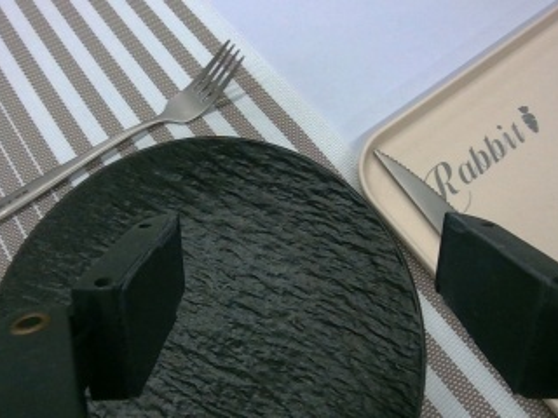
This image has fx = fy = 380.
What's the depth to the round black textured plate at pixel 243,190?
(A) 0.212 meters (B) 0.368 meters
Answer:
A
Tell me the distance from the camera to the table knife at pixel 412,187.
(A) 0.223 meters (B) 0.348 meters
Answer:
A
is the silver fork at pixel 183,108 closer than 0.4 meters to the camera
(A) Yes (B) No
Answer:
A
